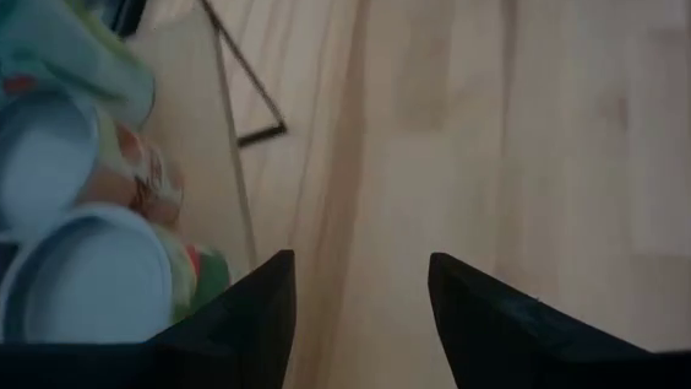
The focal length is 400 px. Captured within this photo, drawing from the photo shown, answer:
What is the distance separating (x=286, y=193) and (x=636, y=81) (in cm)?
30.3

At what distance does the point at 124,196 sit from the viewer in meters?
0.156

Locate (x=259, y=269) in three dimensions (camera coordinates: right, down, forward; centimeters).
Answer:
(-2.0, 1.7, 9.1)

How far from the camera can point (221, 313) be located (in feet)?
0.221

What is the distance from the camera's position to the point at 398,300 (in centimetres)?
30.4

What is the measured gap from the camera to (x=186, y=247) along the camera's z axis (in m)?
0.142

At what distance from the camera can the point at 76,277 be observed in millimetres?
129

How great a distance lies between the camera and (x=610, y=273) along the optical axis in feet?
0.939

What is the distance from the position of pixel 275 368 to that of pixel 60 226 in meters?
0.101

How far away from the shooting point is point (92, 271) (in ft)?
0.421

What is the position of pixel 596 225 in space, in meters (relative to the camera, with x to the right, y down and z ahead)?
(0.186, 0.023, 0.298)

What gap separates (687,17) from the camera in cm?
33.7

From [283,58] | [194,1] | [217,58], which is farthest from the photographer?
[194,1]

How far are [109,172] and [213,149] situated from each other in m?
0.057

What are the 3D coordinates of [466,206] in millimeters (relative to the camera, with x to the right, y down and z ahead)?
(96, 10, 318)

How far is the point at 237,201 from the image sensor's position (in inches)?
7.35

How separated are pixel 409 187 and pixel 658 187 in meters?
0.183

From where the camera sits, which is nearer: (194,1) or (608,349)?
(608,349)

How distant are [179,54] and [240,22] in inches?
8.84

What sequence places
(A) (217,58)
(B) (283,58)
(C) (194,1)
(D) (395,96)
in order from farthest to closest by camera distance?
(C) (194,1) → (B) (283,58) → (D) (395,96) → (A) (217,58)

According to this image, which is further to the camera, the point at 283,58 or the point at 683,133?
the point at 283,58

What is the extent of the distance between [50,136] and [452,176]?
10.60 inches

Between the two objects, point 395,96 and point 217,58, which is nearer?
point 217,58
